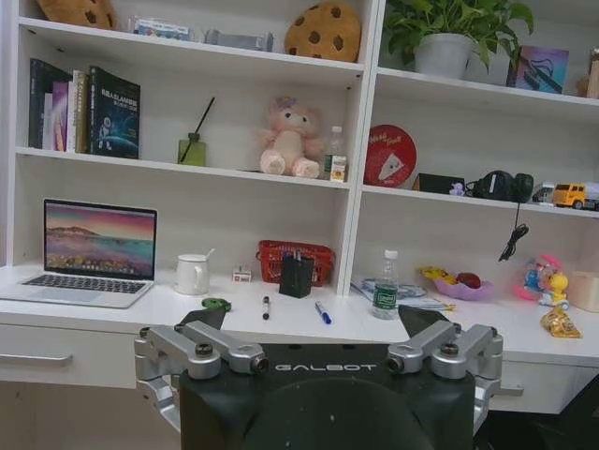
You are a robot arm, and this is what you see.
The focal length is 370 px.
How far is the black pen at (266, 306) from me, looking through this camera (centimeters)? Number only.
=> 94.2
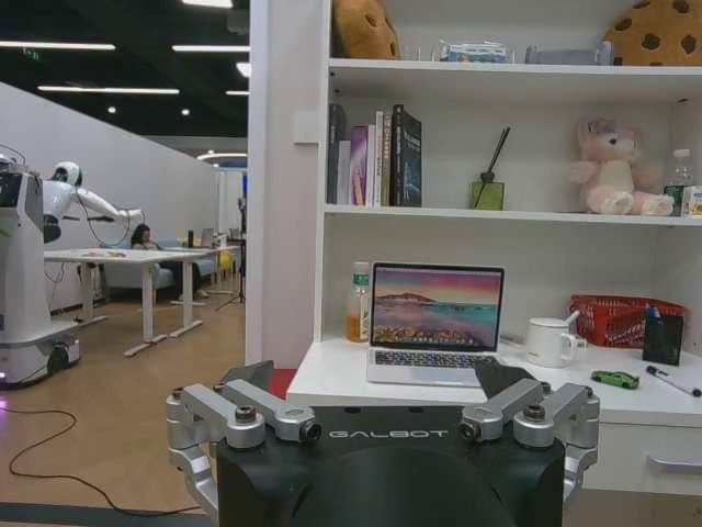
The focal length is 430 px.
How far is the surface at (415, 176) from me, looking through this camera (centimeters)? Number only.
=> 119.1
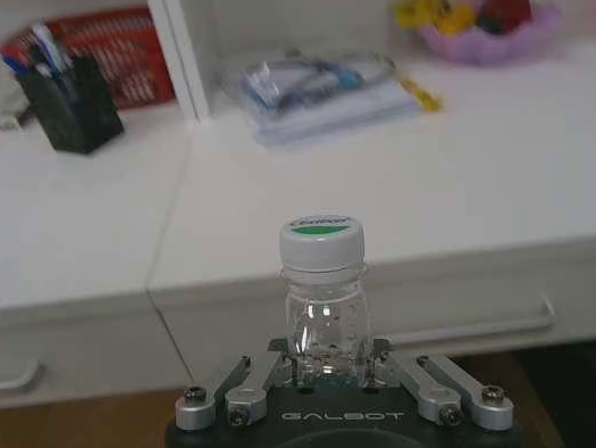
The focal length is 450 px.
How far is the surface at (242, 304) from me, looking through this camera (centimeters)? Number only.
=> 38.6
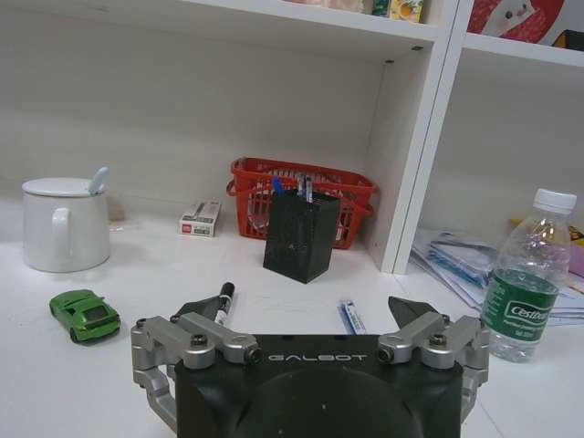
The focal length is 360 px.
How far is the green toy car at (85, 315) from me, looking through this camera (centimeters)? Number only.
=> 30.2
